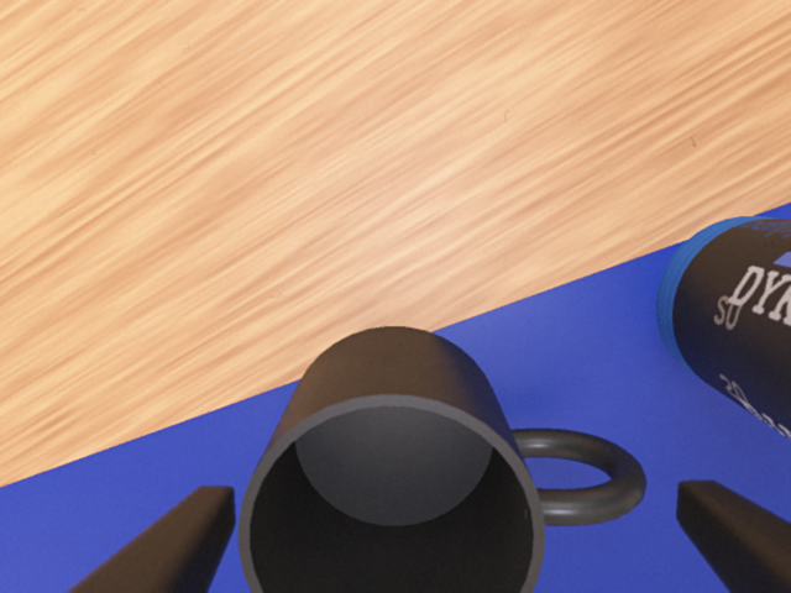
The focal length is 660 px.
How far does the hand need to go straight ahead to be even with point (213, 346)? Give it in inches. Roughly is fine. 5
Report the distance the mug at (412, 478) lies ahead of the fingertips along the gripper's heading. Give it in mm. 125
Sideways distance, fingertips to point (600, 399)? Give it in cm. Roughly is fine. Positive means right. 7
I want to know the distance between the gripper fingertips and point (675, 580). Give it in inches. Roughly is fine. 7
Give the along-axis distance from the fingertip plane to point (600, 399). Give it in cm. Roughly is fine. 13
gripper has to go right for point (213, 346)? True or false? false
